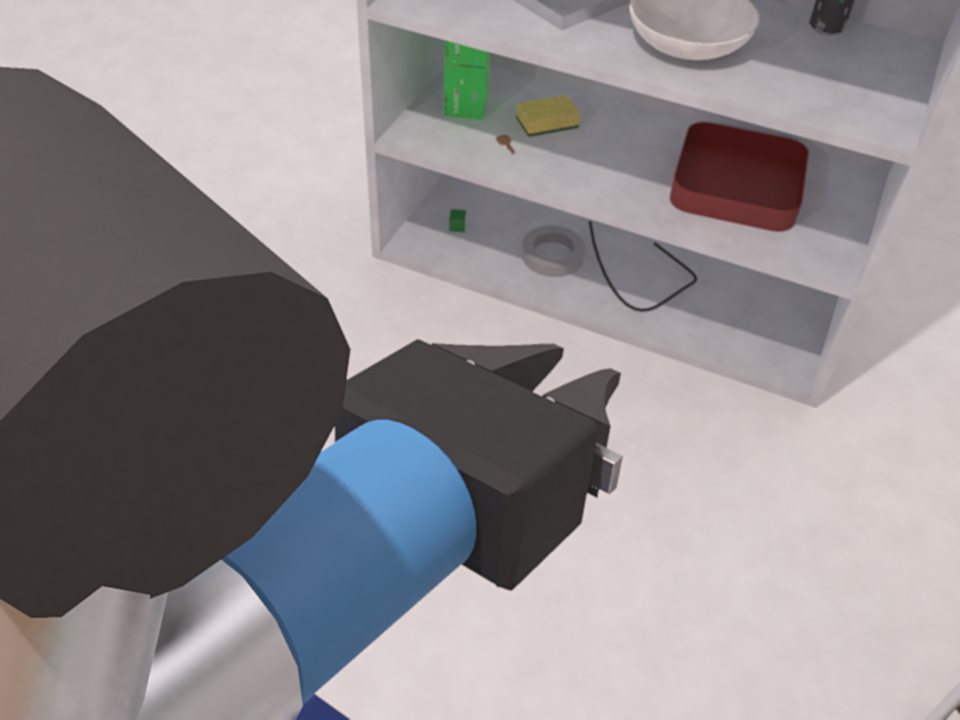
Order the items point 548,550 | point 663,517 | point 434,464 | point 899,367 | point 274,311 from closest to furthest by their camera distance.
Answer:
point 274,311 → point 434,464 → point 548,550 → point 663,517 → point 899,367

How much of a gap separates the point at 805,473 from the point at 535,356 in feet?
4.10

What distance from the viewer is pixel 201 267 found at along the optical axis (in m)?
0.16

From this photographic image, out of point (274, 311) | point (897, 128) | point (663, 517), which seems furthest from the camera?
point (663, 517)

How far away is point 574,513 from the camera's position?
330 millimetres

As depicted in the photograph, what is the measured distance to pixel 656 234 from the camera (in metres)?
1.50

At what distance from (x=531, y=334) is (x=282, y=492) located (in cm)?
149.4

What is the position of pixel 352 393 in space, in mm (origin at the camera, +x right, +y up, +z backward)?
(-42, -11, -321)

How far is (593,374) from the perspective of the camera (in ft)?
1.21

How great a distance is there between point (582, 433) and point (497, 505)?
0.127 feet

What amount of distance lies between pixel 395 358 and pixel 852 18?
1372mm

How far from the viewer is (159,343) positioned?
0.524 feet

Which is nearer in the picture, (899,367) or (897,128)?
(897,128)

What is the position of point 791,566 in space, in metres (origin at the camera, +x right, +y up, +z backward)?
(0.446, -0.296, -1.405)

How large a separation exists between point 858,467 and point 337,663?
1.42 m

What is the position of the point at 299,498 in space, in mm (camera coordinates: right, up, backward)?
(-49, -38, -268)

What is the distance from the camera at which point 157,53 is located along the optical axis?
2.26 m

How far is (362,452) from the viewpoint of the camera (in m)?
0.29

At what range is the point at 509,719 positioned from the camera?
1241 millimetres

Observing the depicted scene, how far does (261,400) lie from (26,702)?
2.76 inches

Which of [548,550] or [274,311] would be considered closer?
[274,311]

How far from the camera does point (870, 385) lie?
1.65m
